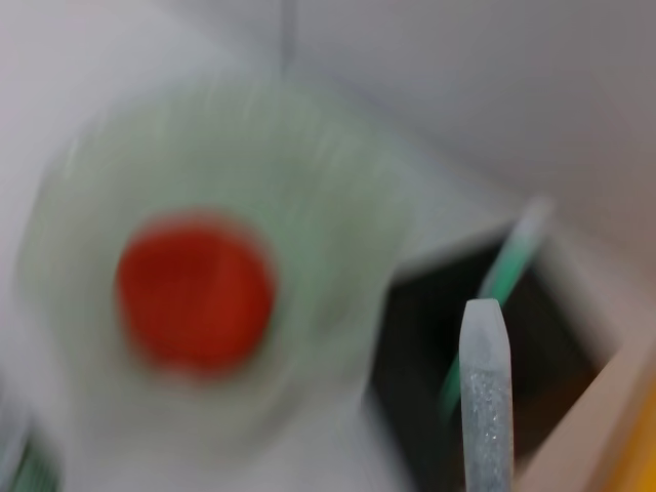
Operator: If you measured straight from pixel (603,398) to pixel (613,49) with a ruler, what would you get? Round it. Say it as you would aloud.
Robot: twenty-one centimetres
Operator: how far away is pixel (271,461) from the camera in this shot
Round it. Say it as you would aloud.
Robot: thirty-six centimetres
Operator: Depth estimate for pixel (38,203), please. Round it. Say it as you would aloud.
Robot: forty-seven centimetres
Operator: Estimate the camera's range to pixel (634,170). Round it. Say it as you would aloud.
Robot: thirty-five centimetres
